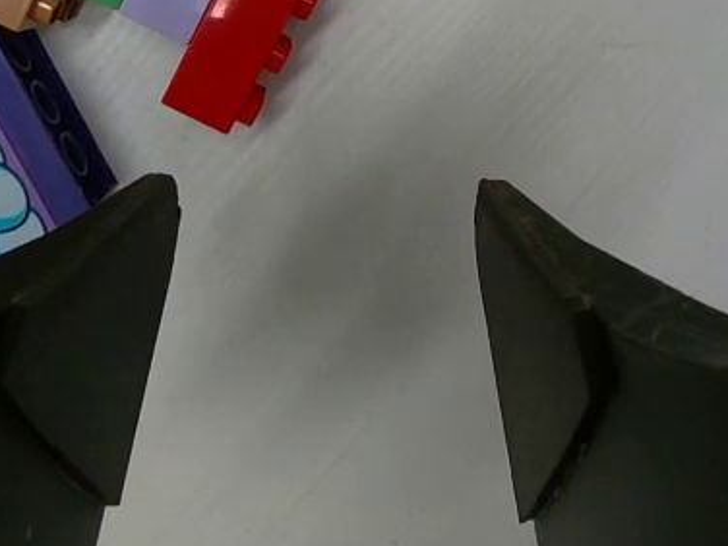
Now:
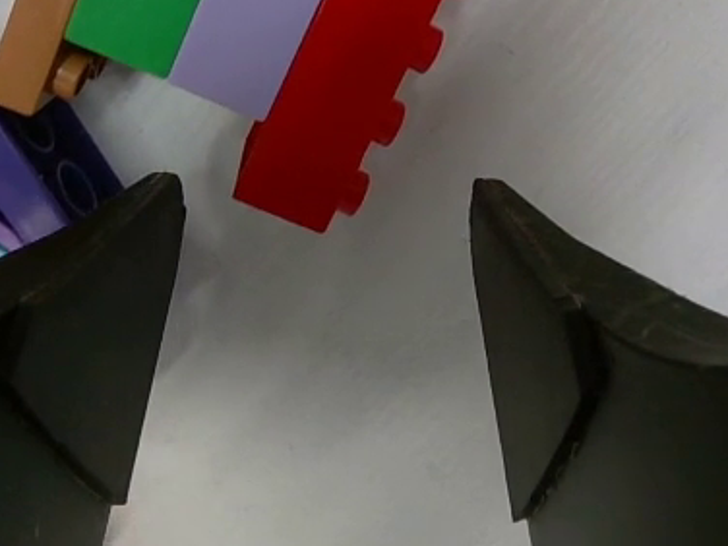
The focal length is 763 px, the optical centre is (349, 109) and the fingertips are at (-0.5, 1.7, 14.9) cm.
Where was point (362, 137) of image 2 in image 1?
[258, 63]
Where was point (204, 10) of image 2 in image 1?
out of view
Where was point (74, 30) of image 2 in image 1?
out of view
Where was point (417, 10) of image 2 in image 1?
out of view
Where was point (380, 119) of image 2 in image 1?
[272, 49]
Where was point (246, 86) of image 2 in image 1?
[175, 18]
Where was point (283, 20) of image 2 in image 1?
out of view
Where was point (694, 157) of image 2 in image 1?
[529, 111]
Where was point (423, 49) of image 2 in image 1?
[303, 1]
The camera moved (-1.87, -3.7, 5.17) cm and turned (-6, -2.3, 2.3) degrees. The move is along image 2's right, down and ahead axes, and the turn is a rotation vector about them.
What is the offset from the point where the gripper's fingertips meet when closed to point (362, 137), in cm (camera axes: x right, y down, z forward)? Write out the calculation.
Same point in image 1: (258, 63)
Lens distortion: small
With the camera's turn undone = (258, 63) rotated by (6, 2.3, -2.3) degrees = (285, -15)
Parallax in y = -15 - 137 = -152 px
Pixels from centre = -15 - 109 = -124 px
Depth = (focal length * move down - pixels from centre * move ahead) / parallax = (763 * (-3.7) - (-124) * 5.17) / (-152) = (-2823.1 - (-641.08)) / (-152) = -2182.02 / (-152) = 14.4 cm
Right of the camera = (x - centre x) * depth / focal length = (362 - 349) * 14.4 / 763 = 0.2 cm
Down from the camera = (y - centre y) * depth / focal length = (137 - 109) * 14.4 / 763 = 0.5 cm
Offset = (right, down, depth) - fingertips = (0.2, 0.5, 14.4) - (-0.5, 1.7, 14.9) = (0.7, -1.2, -0.5) cm
Between the fingers? maybe
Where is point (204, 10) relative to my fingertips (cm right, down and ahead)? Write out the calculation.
Same point in image 1: out of view, so can't triangulate
Estimated depth ~ 13.4 cm
Right of the camera = (x - centre x) * depth / focal length = (204 - 349) * 13.4 / 763 = -2.5 cm
Down from the camera = (y - centre y) * depth / focal length = (10 - 109) * 13.4 / 763 = -1.7 cm
Offset = (right, down, depth) - fingertips = (-2.5, -1.7, 13.4) - (-0.5, 1.7, 14.9) = (-2.0, -3.4, -1.5) cm
Between the fingers? no
